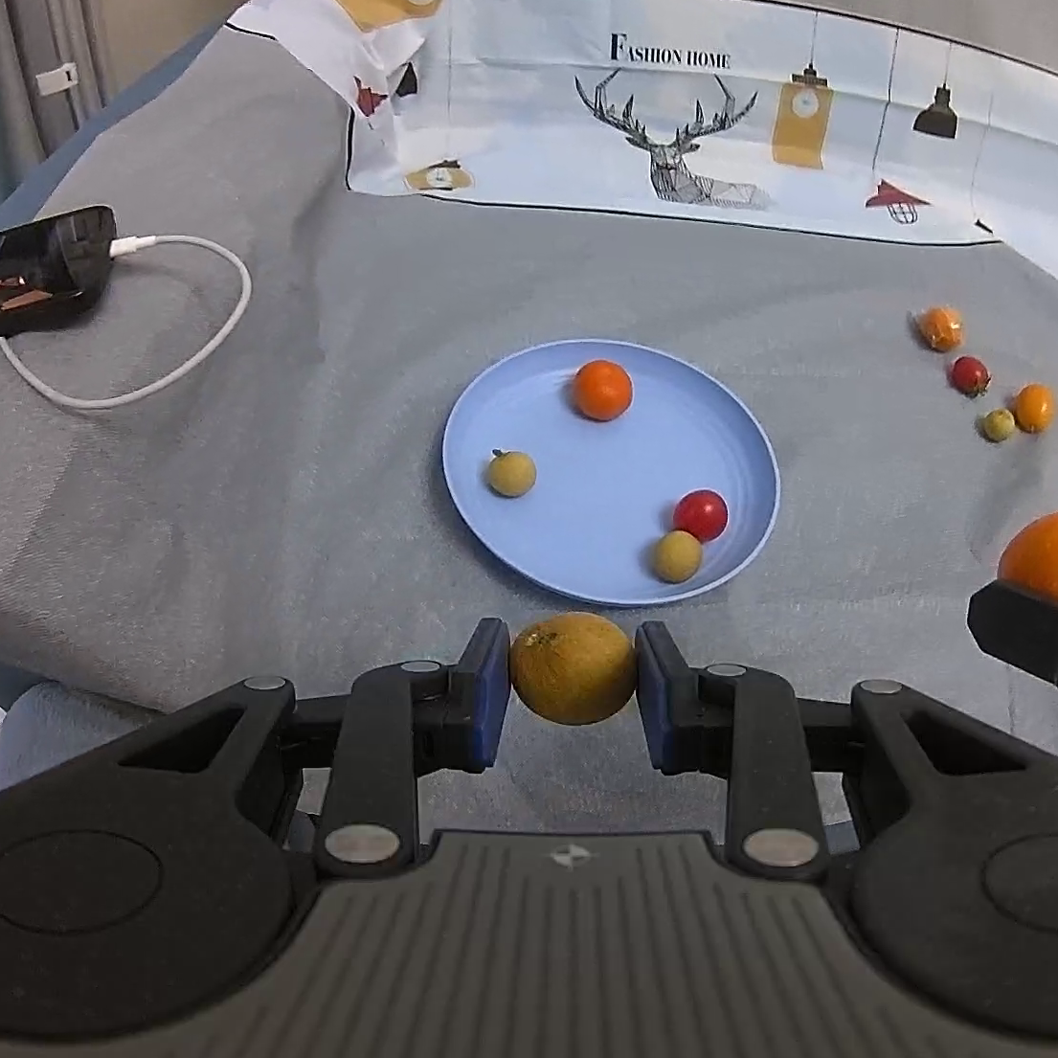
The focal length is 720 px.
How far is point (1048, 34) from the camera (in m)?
0.589
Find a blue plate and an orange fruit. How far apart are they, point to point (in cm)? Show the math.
Blue plate: at (502, 419), depth ≈ 43.8 cm
Orange fruit: at (602, 388), depth ≈ 44.2 cm
Difference in the image plane ≈ 6.5 cm
Depth difference = 44.2 - 43.8 = 0.4 cm
Straight-line distance = sqrt(difference in the image plane^2 + depth difference^2) = sqrt(6.5^2 + 0.4^2) = 6.5 cm
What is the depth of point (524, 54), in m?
0.637
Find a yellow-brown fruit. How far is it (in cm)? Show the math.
Pixel: (574, 668)
Edges: (573, 612), (573, 726)
Size in the image = 726 - 612 = 114 px
Actual size ≈ 2.2 cm
Distance from the camera = focal length * actual size / size in the image = 720 * 2.2 / 114 = 13.9 cm
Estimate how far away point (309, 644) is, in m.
0.337
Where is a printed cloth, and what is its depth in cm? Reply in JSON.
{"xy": [789, 132], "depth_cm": 70.0}
